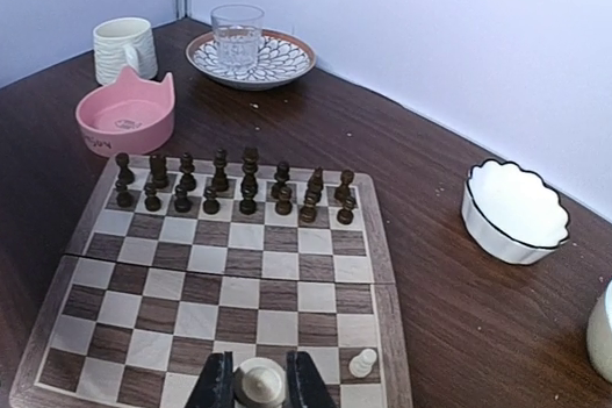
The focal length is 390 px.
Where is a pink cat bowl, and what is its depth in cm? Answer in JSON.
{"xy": [126, 116], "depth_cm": 50.6}
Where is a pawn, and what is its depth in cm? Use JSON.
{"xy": [345, 215], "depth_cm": 36.0}
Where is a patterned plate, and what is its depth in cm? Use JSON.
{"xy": [286, 59], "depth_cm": 65.2}
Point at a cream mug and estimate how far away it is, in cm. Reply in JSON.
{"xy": [123, 41], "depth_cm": 53.0}
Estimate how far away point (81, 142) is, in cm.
47.6
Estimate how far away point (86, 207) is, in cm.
35.8
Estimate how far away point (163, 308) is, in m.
0.284
